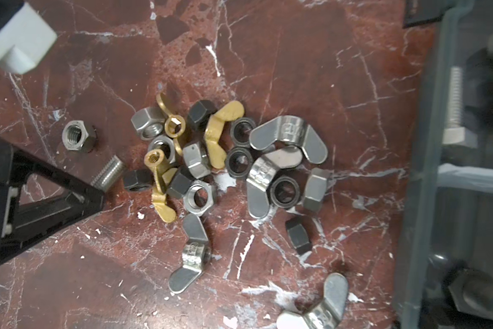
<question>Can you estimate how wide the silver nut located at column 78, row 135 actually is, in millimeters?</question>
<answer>30 mm</answer>
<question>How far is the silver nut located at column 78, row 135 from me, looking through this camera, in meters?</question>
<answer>0.249 m</answer>
